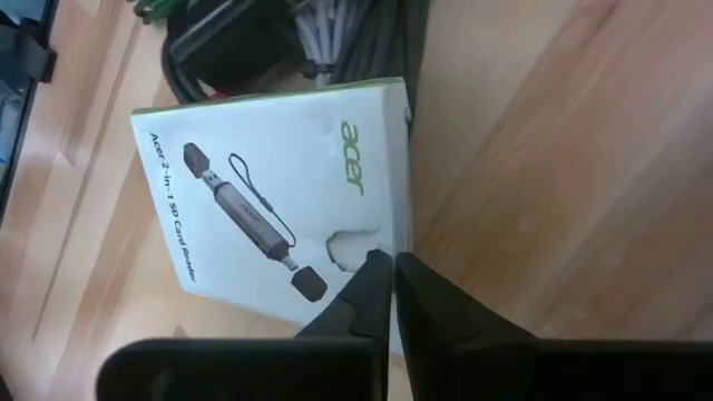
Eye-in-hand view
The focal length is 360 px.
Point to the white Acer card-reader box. [279, 201]
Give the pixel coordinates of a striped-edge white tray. I can't answer that: there isn't a striped-edge white tray in the photo.
